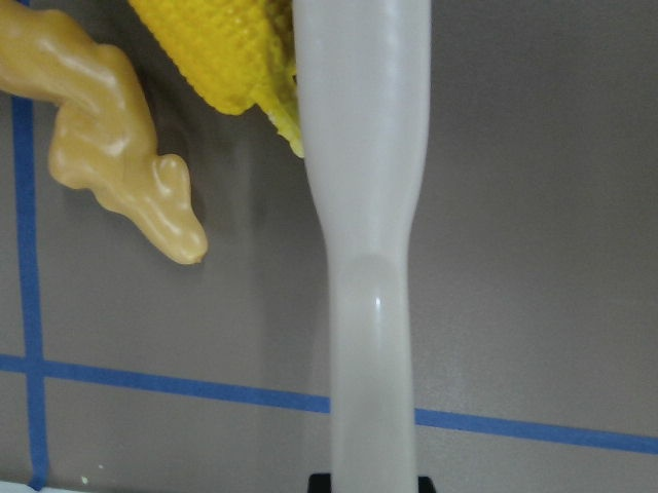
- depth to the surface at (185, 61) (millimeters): 178
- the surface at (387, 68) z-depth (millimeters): 121
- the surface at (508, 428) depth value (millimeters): 255
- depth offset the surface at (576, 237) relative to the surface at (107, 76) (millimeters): 32
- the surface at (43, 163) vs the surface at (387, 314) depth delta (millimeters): 101
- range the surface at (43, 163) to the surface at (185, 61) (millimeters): 101
